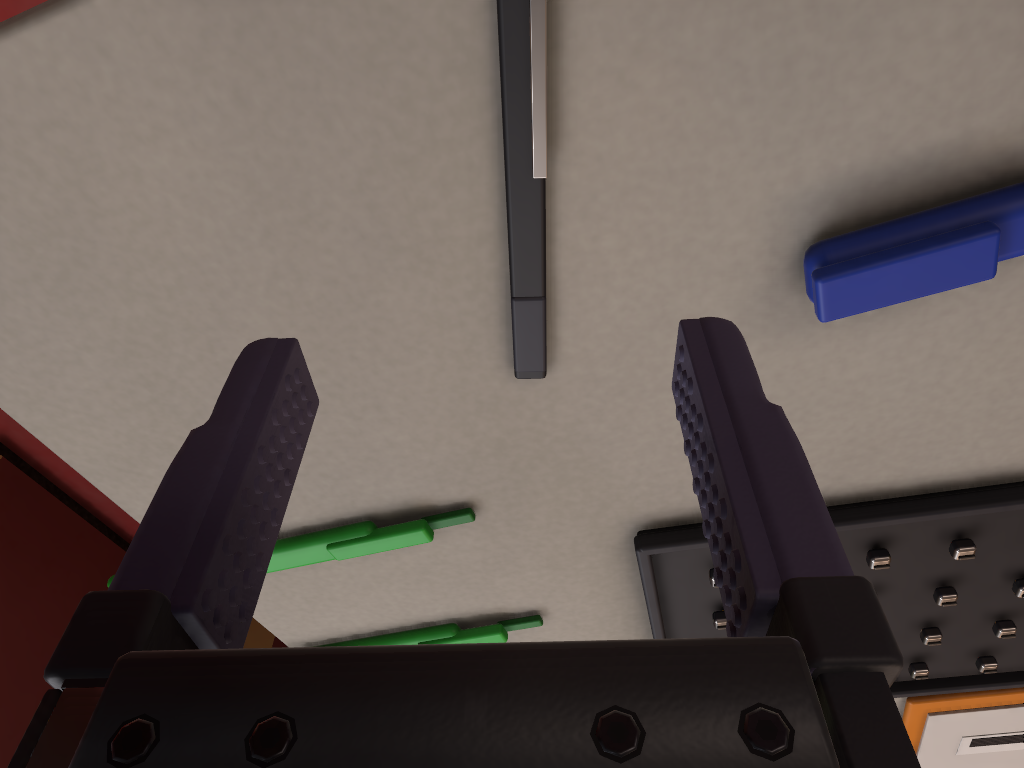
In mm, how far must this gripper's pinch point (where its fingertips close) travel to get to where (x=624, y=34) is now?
136

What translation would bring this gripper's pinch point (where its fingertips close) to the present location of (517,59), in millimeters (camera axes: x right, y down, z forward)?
(6, -94, 80)

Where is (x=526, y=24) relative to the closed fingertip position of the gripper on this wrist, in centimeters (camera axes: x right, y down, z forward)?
(0.8, -10.2, 7.3)

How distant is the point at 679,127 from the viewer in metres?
0.230

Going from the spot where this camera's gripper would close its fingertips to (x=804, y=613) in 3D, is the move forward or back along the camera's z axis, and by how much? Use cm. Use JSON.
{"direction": "back", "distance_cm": 5.2}

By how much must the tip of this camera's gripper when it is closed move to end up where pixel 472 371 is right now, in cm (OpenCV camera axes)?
(-1.3, -0.1, 17.5)

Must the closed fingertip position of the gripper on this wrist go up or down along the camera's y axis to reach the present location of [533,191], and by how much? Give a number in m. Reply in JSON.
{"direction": "up", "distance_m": 0.063}

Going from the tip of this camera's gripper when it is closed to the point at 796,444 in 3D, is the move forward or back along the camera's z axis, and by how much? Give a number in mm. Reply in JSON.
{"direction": "back", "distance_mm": 32}

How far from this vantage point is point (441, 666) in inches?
2.64

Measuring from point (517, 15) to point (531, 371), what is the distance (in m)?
0.139

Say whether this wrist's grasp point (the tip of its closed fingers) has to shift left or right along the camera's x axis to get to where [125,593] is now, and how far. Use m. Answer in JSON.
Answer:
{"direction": "left", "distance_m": 0.043}

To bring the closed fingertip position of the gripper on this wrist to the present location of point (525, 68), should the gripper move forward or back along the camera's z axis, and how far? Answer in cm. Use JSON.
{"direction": "forward", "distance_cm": 8.1}

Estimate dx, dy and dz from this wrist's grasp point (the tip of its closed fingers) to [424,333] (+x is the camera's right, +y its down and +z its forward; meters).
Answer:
(-0.033, -0.017, 0.161)

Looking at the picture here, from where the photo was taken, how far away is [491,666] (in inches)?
2.63

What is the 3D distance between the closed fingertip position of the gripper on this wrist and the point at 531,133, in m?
0.123

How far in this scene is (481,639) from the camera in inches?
17.60

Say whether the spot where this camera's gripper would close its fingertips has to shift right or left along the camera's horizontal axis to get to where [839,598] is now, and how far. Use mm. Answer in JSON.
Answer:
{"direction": "right", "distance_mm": 42}

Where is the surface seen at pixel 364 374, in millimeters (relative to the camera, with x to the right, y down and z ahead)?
(-66, -4, 307)
